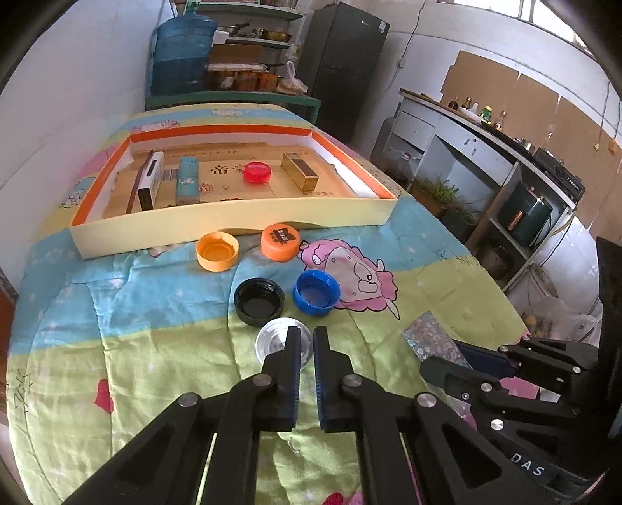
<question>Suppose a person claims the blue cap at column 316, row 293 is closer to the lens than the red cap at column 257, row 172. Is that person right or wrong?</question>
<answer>right</answer>
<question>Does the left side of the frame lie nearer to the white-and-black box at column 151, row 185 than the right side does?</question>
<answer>yes</answer>
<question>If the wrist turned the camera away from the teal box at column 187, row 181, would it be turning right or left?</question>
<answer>right</answer>
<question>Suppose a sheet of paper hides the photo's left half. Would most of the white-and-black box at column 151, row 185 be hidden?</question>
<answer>yes</answer>
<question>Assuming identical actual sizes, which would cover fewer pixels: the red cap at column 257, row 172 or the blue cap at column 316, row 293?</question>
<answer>the red cap</answer>
